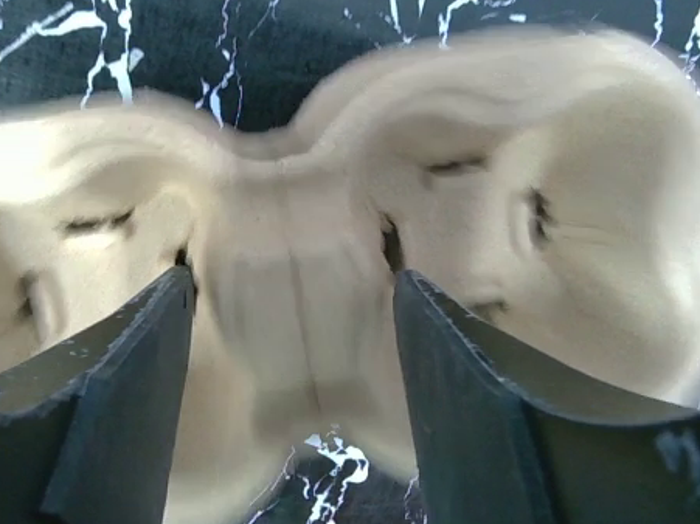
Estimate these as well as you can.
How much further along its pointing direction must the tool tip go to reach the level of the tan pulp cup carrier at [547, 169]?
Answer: approx. 37 mm
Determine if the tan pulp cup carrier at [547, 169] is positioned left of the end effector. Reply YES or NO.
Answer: NO
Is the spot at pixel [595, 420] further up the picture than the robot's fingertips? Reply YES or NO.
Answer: NO
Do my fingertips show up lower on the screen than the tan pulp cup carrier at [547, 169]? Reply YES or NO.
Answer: YES
